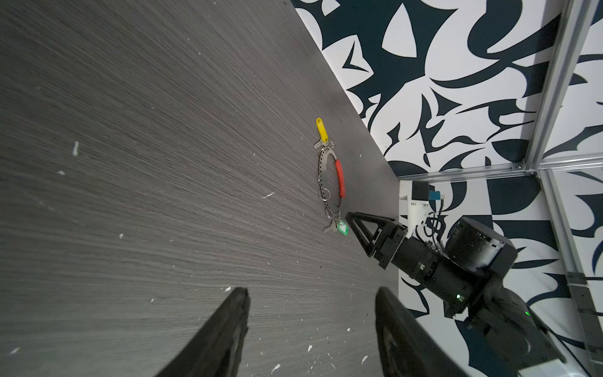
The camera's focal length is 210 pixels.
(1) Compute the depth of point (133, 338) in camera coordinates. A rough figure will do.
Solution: 17 cm
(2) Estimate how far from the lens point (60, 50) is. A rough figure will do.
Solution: 15 cm
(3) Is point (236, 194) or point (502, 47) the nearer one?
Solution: point (236, 194)
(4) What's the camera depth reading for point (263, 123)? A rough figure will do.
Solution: 30 cm
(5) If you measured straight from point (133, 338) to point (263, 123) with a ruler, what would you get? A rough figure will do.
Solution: 25 cm
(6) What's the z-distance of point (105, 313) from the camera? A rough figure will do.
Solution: 16 cm
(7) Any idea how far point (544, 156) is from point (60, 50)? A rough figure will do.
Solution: 108 cm
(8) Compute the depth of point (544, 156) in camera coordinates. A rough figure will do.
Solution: 68 cm
